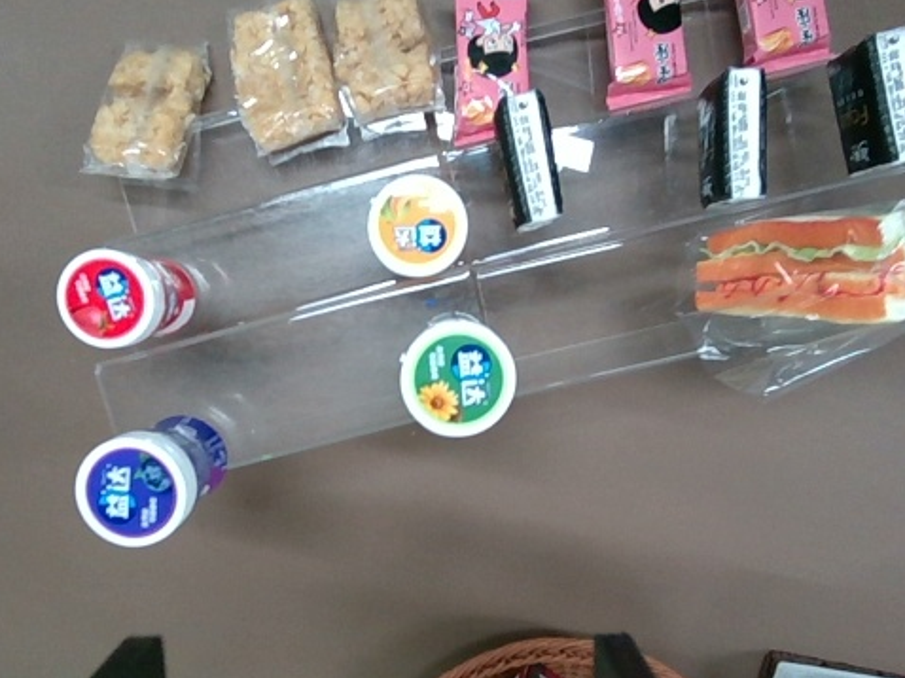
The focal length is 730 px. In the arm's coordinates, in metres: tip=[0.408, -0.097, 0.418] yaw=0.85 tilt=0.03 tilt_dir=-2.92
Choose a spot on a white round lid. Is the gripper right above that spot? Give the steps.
White round lid: at (417, 228)
Spot straight below the gripper: (438, 400)
Error right in the picture ≈ -0.005 m
Error up in the picture ≈ 0.116 m
Picture right, in the arm's axes = (cos(yaw), sin(yaw)) = (cos(0.85), sin(0.85)) = (0.660, 0.751)
Picture up, in the arm's axes = (-sin(yaw), cos(yaw)) = (-0.751, 0.660)
Move = error right × picture right + error up × picture up = -0.005 × (0.660, 0.751) + 0.116 × (-0.751, 0.660) = (-0.090, 0.073) m
Target = tip + move = (0.408, -0.097) + (-0.090, 0.073) = (0.318, -0.024) m
Length of the move = √((-0.090)² + 0.073²) = 0.116 m
Lined up (within 0.02 m)? 0.116 ≥ 0.02, so no
